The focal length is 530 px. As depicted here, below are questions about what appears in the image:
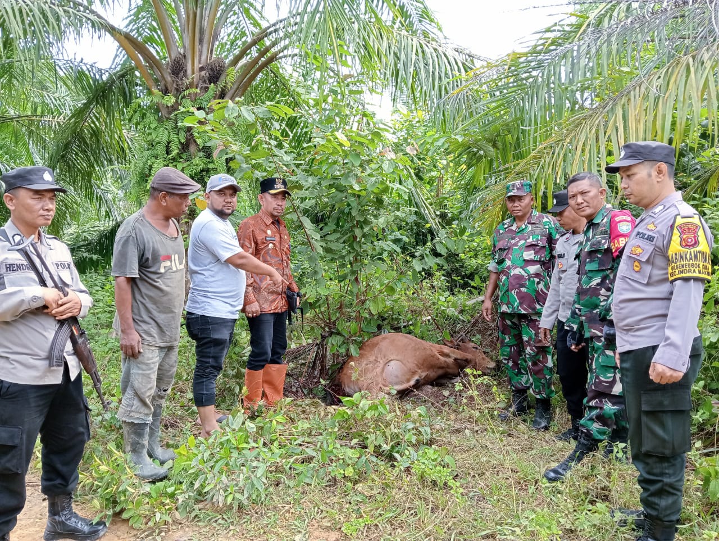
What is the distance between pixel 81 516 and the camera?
2.87m

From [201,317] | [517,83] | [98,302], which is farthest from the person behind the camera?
[98,302]

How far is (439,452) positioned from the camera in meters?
3.31

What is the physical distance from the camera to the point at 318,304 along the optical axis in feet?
15.2

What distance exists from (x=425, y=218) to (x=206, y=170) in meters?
2.34

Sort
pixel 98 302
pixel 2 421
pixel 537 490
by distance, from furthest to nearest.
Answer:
pixel 98 302 > pixel 537 490 > pixel 2 421

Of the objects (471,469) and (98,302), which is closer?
(471,469)

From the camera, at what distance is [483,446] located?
361cm

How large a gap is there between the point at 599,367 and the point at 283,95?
5.22 metres

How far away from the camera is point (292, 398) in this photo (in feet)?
14.2

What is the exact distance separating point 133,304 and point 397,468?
1.84m

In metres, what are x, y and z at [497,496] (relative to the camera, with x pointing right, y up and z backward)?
(0.77, -1.25, -2.93)

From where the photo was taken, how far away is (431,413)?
4238 millimetres

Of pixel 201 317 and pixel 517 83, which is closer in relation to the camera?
pixel 201 317

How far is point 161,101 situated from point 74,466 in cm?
404

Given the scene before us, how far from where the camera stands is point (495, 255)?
4.43 m

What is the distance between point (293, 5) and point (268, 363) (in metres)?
2.75

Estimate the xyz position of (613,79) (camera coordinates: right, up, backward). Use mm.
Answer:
(1913, 1437, -3977)

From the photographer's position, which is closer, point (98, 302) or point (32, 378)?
point (32, 378)

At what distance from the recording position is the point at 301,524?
275cm

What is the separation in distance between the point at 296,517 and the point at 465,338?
307 centimetres

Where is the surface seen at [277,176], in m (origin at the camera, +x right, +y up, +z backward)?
(-0.65, 0.74, -4.20)

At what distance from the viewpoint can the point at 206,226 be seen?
3.59 m
